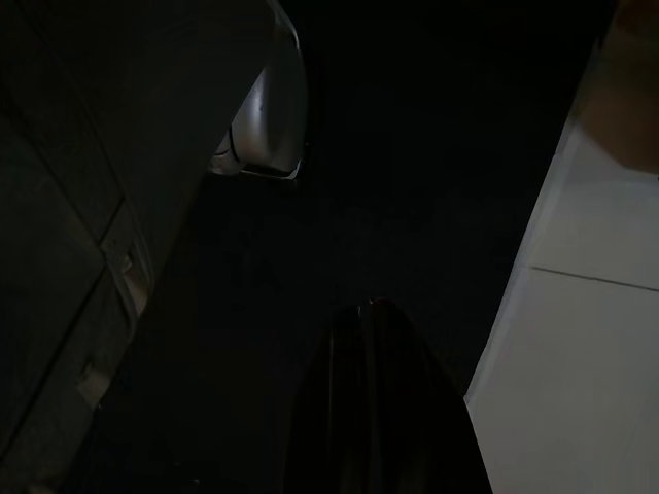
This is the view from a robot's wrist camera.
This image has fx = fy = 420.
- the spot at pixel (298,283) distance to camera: 62.4 cm
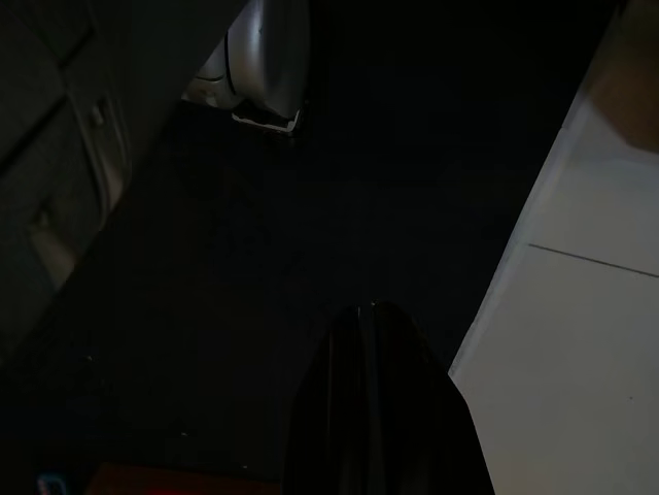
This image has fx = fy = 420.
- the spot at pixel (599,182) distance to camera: 58.1 cm
